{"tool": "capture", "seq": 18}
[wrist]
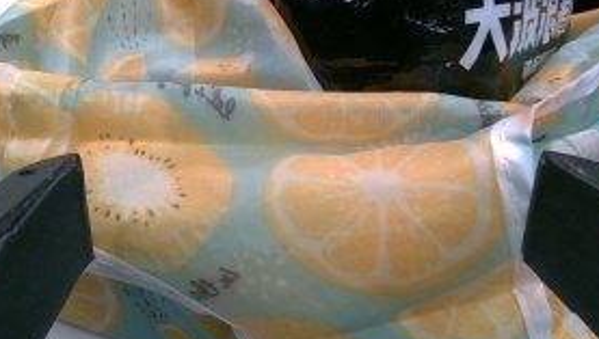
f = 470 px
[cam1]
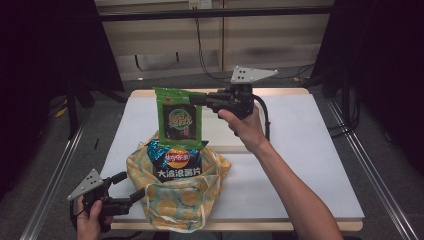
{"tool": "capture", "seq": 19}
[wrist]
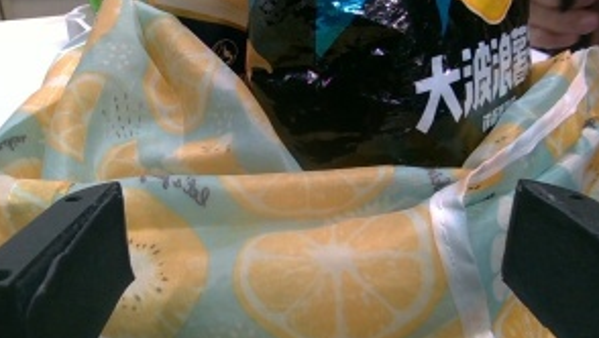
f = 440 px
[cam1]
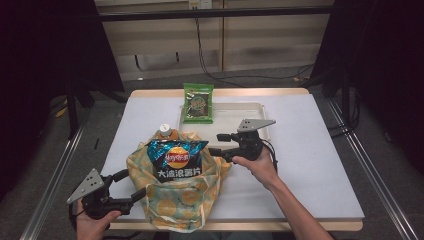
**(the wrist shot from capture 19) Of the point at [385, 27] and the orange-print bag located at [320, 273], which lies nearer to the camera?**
The orange-print bag located at [320, 273]

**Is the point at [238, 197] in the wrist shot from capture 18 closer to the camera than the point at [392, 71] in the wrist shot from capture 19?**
Yes

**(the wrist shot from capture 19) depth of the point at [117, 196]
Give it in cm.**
8.7 cm

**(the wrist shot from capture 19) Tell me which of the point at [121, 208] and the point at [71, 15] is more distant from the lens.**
The point at [71, 15]

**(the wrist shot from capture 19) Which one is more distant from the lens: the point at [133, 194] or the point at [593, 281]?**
The point at [133, 194]

